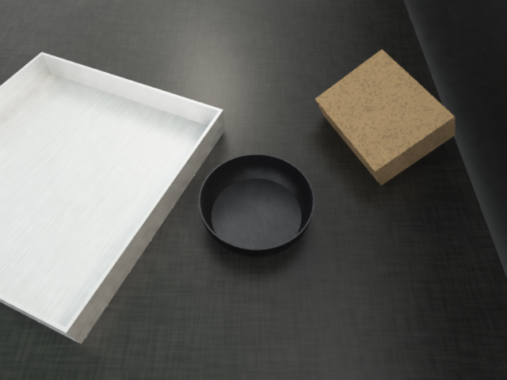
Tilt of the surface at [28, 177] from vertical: 90°
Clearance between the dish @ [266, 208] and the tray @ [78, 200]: 3 cm
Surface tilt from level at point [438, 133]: 89°
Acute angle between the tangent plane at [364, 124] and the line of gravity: 63°
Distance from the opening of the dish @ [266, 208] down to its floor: 3 cm
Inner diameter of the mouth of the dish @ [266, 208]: 12 cm
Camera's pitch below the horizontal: 55°
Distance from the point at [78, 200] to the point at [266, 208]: 22 cm
